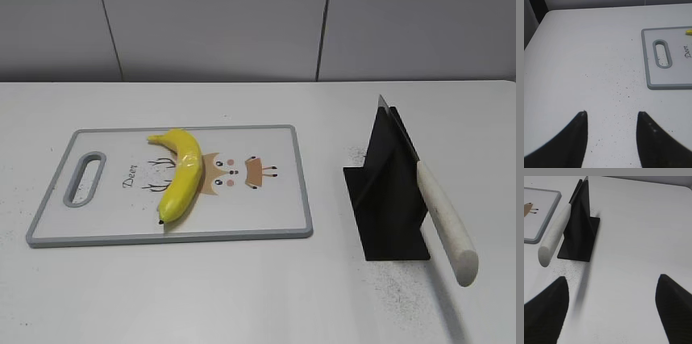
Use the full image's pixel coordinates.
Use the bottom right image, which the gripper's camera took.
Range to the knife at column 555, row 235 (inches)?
10.5 inches
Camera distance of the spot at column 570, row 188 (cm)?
58.8 centimeters
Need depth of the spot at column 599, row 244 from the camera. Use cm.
44.9 centimeters
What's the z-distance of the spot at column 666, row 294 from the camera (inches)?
4.0 inches
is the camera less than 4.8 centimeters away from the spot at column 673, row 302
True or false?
False
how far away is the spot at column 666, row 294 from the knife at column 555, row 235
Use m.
0.209 meters
